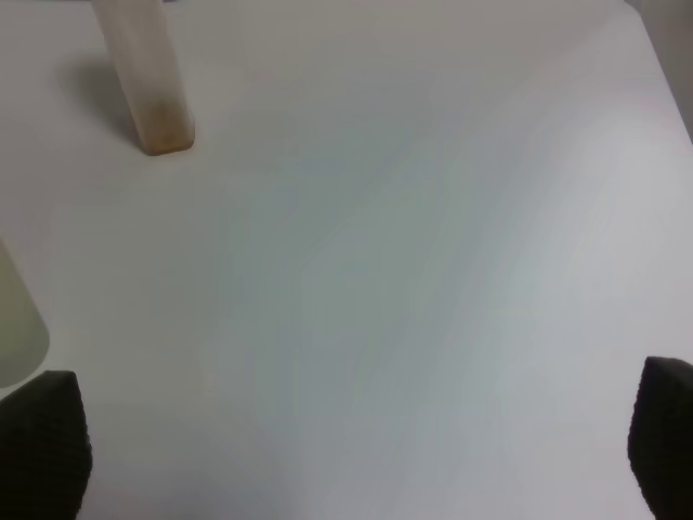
From pixel (x=371, y=345) to the bottle at (x=146, y=87) it is 23cm.
In this image, the depth of the bottle at (x=146, y=87) is roughly 44cm.
Of the two, pixel (x=30, y=211) and pixel (x=371, y=345), the farther is pixel (x=30, y=211).
The depth of pixel (x=417, y=456) is 33cm.
Of the pair pixel (x=553, y=262) and pixel (x=251, y=420), the one farther out is pixel (x=553, y=262).
Measured in 3D, the distance from pixel (x=251, y=420) to pixel (x=30, y=211) is 22cm.
The image puts pixel (x=676, y=261) at a depth of 42cm.
